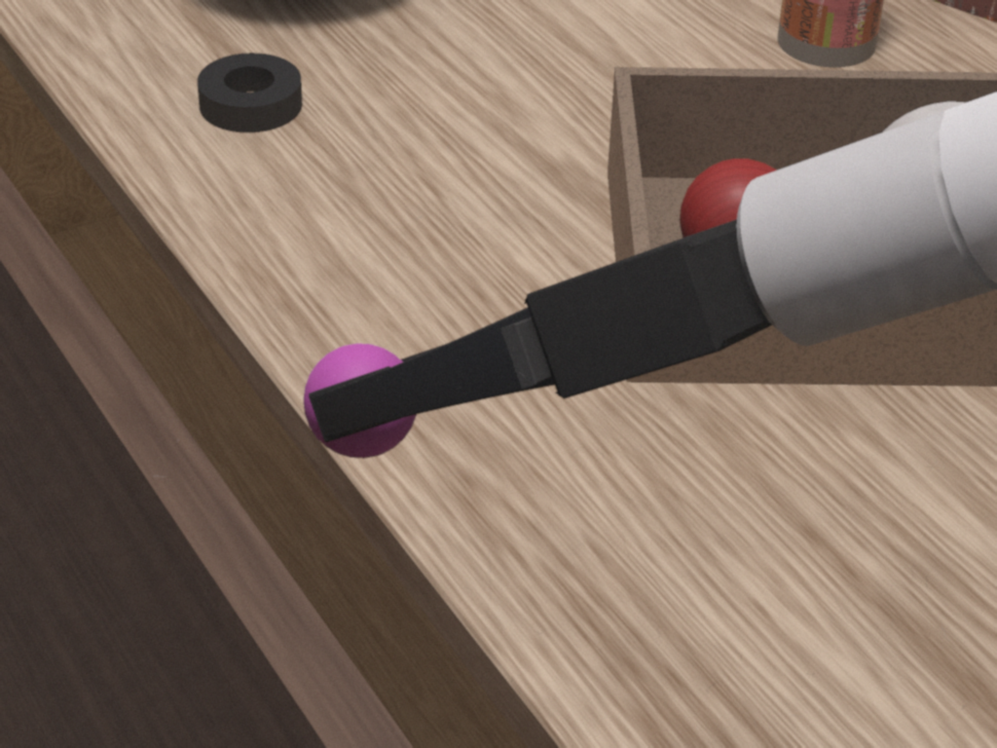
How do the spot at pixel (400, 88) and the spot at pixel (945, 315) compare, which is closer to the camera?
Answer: The spot at pixel (945, 315), I think.
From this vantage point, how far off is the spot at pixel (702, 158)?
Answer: 120.4 cm.
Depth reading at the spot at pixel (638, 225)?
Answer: Its depth is about 104.8 cm.
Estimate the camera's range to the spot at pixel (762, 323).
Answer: The depth is 58.4 cm.
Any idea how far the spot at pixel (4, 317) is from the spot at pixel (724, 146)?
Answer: Estimated: 58.6 cm.
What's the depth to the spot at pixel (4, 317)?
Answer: It's 71.7 cm away.
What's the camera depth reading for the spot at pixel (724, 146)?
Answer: Maybe 119.9 cm.
